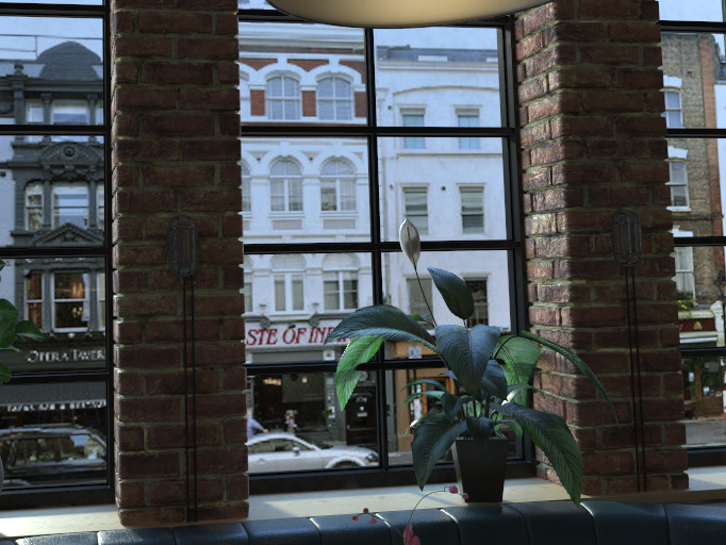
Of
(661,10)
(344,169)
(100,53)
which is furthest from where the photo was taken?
(661,10)

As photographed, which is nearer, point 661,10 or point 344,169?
point 344,169

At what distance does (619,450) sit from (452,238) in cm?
73

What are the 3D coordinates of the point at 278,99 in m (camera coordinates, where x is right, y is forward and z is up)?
(-0.25, 2.70, 0.50)

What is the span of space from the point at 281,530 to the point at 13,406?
813 millimetres

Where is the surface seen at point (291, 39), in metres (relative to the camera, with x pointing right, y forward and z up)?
(-0.21, 2.72, 0.68)

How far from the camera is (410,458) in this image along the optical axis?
2.81 m

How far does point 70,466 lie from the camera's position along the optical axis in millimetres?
2508

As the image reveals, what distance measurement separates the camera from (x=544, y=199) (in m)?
2.76

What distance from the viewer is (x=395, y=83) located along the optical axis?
2813 mm

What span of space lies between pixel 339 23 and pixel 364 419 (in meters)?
1.39

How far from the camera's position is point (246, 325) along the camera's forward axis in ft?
8.74

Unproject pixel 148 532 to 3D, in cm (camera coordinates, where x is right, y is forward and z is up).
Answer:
(-50, 220, -61)

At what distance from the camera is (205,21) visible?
92.5 inches

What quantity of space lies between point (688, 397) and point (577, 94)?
1044mm

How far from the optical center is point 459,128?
9.30 ft

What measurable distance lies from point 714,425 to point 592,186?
94 centimetres

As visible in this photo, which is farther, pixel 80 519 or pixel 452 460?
pixel 452 460

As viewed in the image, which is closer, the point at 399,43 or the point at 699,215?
the point at 399,43

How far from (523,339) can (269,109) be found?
3.19 feet

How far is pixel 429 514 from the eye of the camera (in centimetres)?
240

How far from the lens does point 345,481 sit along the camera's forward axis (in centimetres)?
270

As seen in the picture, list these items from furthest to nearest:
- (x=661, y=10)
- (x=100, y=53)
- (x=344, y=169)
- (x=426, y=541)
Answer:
(x=661, y=10) > (x=344, y=169) > (x=100, y=53) > (x=426, y=541)
